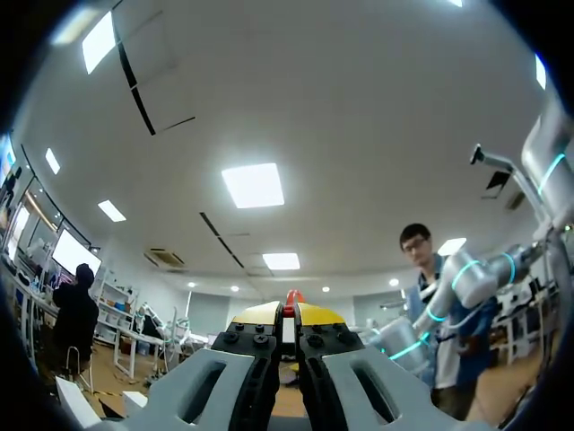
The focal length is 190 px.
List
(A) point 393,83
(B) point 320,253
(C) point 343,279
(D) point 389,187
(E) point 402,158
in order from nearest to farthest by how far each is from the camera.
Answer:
(A) point 393,83 → (E) point 402,158 → (D) point 389,187 → (B) point 320,253 → (C) point 343,279

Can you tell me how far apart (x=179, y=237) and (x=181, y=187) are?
1294 mm

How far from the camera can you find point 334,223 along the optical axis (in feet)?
8.351

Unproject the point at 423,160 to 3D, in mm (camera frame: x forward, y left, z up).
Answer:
(1616, -1435, 670)

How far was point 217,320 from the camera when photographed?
4870 mm

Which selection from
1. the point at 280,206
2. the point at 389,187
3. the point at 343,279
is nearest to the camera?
the point at 389,187

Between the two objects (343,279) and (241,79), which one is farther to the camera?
(343,279)

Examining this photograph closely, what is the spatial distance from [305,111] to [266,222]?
5.128 ft

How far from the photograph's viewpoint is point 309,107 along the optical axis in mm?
1327

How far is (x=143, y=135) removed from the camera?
1402 millimetres

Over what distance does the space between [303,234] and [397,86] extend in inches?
88.24

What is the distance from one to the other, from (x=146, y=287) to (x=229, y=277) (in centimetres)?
261.9

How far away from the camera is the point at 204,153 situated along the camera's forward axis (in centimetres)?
168.3

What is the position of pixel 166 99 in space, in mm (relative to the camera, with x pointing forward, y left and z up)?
(1154, 1116, 1099)

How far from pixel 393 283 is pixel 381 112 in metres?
4.447

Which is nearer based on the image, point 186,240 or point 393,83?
point 393,83

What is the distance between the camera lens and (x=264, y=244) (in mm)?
3024

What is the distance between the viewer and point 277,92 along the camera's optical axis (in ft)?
4.019

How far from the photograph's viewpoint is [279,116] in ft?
4.603

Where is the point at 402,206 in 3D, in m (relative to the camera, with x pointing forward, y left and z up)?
(2.224, -1.479, 0.214)

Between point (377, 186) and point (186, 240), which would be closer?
point (377, 186)

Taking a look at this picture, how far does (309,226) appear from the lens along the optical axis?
2.613 m

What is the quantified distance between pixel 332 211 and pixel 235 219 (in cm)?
128.9
